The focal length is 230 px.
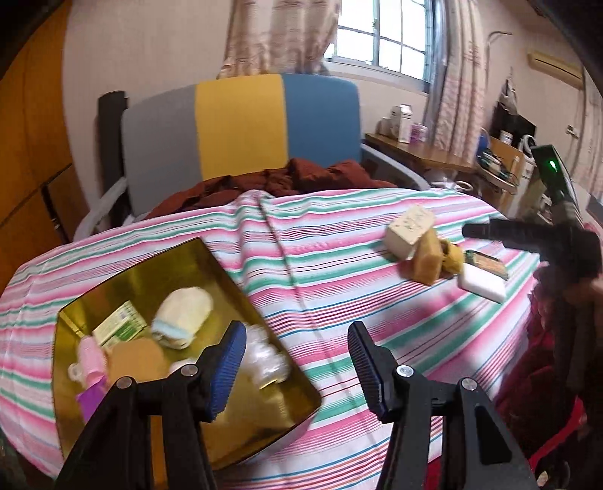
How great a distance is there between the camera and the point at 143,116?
0.704 m

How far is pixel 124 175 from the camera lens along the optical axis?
2.698 feet

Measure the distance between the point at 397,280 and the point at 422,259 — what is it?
52mm

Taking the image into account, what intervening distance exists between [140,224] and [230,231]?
0.796 feet

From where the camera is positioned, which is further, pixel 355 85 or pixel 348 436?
pixel 355 85

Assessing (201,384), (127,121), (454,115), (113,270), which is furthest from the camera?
(454,115)

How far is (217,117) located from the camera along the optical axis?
0.794 m

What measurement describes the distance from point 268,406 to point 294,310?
0.396 feet

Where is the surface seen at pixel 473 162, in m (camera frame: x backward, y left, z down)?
(-1.237, -1.324, -0.756)

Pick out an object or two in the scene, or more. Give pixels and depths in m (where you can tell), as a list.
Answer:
- tan packet (428, 260): 0.301 m
- chair (241, 124): 0.831 m
- cream box (409, 230): 0.348 m
- wooden desk (415, 151): 0.990 m
- green-white box (121, 324): 0.223 m
- pink bottle (91, 358)

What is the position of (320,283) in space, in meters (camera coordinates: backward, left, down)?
(-0.325, -0.034, 0.028)

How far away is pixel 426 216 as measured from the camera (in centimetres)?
36.1

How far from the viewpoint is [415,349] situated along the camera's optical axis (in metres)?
0.241

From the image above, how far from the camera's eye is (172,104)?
71.9 centimetres

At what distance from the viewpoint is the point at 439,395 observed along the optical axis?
0.061 meters

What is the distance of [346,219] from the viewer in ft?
1.514

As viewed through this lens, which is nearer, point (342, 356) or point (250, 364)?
point (250, 364)

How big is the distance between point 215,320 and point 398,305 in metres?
0.245
